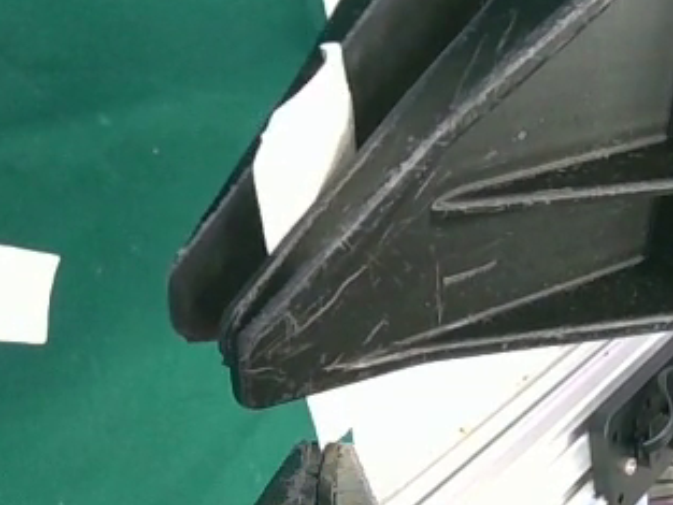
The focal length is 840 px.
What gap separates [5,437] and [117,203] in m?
0.068

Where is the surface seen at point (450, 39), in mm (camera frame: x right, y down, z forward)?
(16, -30, 120)

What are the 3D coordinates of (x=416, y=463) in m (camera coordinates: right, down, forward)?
(0.033, 0.087, 0.339)

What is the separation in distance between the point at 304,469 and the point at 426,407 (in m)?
0.224

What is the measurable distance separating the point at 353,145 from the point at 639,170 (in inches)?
1.68

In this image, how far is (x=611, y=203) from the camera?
130 mm

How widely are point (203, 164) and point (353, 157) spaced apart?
5.69 inches

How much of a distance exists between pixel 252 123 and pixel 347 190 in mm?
158

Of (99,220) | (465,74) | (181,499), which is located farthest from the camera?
(181,499)

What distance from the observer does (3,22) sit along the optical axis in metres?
0.208

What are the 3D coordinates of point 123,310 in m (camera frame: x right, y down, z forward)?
(-0.059, 0.016, 0.236)

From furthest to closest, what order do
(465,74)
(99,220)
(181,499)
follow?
(181,499) > (99,220) > (465,74)

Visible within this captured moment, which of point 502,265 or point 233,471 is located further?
point 233,471

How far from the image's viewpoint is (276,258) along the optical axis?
0.365 ft

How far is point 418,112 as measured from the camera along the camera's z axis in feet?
0.359

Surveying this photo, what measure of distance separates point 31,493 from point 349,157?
15.4 cm

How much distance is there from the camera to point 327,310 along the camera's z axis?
11.2 centimetres

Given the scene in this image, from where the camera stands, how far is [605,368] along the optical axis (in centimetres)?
44.4

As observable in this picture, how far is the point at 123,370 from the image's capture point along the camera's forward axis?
238mm

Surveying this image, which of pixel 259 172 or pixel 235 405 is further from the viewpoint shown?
pixel 235 405

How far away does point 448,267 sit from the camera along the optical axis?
0.391 ft

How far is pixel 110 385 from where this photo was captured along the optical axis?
9.26 inches

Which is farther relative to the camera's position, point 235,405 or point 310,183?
point 235,405
